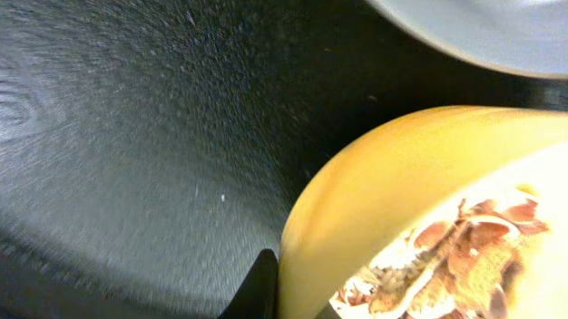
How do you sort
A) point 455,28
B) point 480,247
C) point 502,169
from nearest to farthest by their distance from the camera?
point 502,169 < point 455,28 < point 480,247

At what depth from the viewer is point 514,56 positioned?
0.087m

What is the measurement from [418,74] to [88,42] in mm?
102

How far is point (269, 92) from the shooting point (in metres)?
0.095

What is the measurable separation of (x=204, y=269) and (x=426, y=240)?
0.091 meters

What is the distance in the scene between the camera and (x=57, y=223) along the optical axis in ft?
0.374

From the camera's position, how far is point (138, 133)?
0.325 feet

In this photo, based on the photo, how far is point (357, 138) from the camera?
0.104 meters

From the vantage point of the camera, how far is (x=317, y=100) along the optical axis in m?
0.097

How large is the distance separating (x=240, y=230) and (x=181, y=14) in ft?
0.266

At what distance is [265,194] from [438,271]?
6.9 centimetres

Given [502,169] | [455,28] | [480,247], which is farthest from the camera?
[480,247]

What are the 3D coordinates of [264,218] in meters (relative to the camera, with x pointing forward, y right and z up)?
(0.119, -0.008, -0.024)

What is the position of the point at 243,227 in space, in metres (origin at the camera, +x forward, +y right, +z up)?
(0.120, -0.016, -0.028)

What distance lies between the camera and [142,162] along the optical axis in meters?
0.104

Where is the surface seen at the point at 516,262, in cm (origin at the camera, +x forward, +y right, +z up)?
(10.4, 8.2, -3.6)

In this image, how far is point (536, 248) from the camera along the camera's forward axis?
0.328 ft

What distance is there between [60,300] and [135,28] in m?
0.120

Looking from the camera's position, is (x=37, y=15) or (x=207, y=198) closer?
(x=37, y=15)

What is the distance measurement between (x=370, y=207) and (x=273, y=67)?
5.1cm

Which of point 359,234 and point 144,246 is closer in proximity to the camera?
point 359,234

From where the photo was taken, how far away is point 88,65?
0.289ft

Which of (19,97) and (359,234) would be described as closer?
(359,234)
